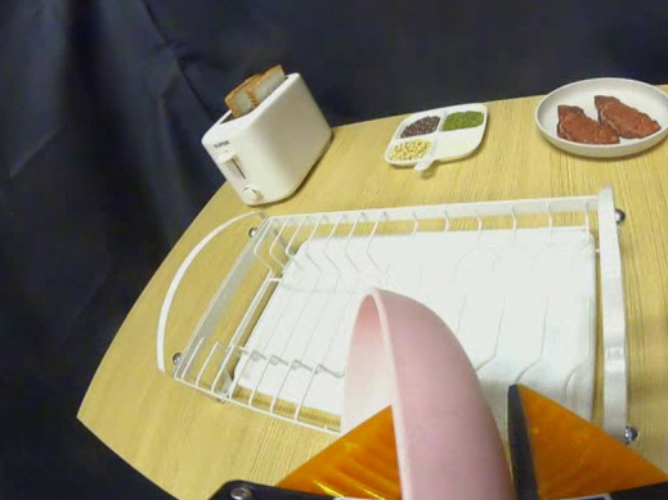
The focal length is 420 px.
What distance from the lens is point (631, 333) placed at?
285mm

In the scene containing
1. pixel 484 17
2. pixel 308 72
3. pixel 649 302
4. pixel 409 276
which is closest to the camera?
pixel 649 302

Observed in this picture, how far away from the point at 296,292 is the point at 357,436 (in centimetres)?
42.0

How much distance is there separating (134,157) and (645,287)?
47.23 inches

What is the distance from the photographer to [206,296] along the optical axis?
65.1 cm

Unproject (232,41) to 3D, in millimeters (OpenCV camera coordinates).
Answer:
(-296, -570, 920)

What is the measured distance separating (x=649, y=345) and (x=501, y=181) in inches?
12.34

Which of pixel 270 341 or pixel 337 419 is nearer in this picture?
pixel 337 419

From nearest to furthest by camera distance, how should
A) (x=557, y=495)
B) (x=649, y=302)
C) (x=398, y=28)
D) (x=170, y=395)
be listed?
(x=557, y=495) < (x=649, y=302) < (x=170, y=395) < (x=398, y=28)

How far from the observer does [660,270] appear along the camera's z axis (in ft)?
1.01

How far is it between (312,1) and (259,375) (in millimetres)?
791

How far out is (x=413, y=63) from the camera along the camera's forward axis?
0.76m

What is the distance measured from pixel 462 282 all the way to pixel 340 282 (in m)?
0.15

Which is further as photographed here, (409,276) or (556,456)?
(409,276)

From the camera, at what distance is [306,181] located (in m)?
0.75

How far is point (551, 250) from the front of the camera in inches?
14.96

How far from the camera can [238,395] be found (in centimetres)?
46.8

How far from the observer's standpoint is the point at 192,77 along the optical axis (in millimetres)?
1054

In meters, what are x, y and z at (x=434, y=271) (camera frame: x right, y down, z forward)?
(0.106, 0.027, 0.440)

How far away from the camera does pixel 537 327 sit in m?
0.33

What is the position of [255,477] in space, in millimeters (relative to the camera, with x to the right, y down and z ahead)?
(-104, 269, 380)

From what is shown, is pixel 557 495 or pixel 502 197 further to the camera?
pixel 502 197

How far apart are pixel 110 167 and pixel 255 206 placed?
56.6cm
